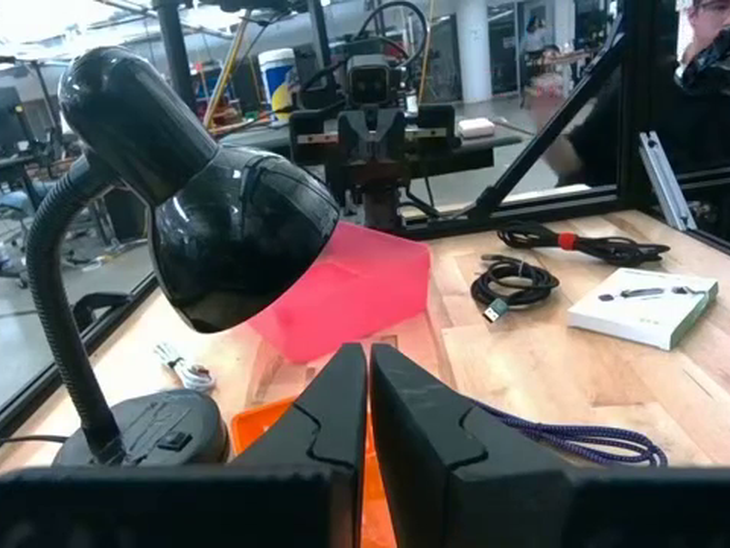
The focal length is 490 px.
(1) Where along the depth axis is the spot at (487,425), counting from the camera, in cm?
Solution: I'd estimate 7 cm.
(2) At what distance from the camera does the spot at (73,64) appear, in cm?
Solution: It's about 24 cm away.
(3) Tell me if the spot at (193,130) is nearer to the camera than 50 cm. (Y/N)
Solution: Y
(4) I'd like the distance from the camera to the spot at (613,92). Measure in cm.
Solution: Roughly 71 cm from the viewpoint.
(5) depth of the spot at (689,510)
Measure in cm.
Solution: Depth: 4 cm.
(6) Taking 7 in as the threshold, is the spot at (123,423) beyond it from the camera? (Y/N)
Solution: Y
